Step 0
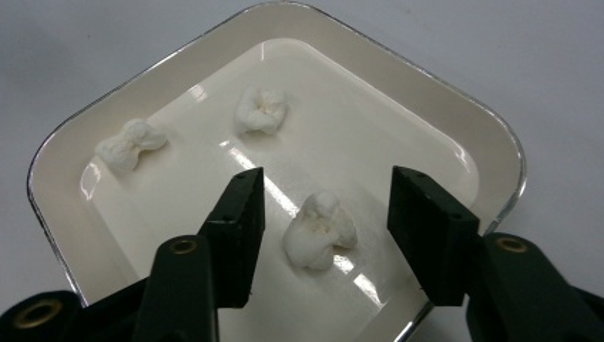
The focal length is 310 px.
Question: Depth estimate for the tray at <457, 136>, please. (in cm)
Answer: Depth: 12.9 cm.

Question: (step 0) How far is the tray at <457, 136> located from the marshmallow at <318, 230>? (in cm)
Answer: About 7.3 cm.

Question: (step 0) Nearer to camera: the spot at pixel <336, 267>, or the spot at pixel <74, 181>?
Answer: I'd say the spot at pixel <336, 267>.

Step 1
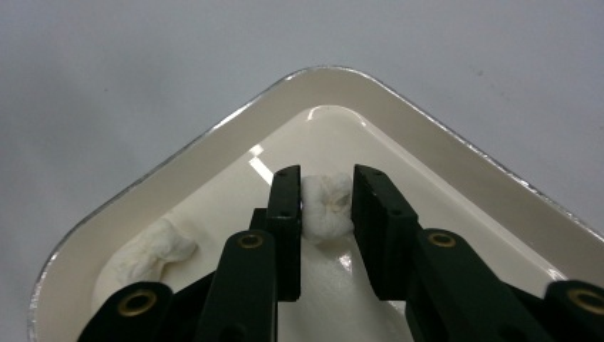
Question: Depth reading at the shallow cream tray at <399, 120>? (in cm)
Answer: 12.7 cm or so.

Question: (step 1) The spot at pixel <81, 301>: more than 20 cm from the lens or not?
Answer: No

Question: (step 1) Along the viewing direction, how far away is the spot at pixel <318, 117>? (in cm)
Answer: It's 14.4 cm away.

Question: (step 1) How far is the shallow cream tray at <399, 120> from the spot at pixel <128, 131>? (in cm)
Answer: About 13.0 cm apart.

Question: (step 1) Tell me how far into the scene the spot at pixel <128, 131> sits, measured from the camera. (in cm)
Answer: 15.5 cm, roughly.

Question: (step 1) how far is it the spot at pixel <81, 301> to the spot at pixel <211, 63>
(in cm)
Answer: About 12.7 cm apart.

